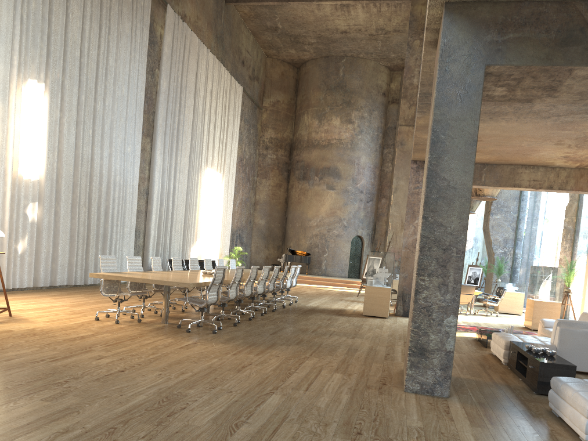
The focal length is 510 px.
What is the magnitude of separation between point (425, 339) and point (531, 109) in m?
4.90

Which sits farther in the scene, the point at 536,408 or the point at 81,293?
the point at 81,293

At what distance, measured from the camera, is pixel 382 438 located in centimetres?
357

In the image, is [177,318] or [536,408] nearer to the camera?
[536,408]

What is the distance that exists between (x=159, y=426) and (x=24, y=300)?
24.0ft

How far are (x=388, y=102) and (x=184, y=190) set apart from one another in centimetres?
1433

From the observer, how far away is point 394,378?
558 cm

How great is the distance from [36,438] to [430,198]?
3.95 m

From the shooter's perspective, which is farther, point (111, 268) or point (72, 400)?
point (111, 268)

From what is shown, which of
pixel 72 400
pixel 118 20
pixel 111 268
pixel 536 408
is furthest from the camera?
pixel 118 20

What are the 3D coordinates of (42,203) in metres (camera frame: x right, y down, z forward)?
(-5.53, -0.36, 11.34)

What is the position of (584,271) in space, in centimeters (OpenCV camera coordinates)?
(1320, 231, 2312)

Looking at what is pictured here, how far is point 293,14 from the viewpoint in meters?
23.3

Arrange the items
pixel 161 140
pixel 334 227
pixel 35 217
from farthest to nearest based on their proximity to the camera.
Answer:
pixel 334 227
pixel 161 140
pixel 35 217

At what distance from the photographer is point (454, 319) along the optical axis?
4980mm

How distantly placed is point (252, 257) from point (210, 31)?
1155 centimetres

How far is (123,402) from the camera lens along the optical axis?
3.89 metres

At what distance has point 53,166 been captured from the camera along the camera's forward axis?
1169 cm

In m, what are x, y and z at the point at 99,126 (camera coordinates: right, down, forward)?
(-4.94, -2.37, 13.40)

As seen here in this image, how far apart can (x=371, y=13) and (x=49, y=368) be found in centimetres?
2115

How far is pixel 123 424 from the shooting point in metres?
3.42

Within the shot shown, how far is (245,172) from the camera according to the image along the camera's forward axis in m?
25.9

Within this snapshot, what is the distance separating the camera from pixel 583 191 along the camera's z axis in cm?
1195
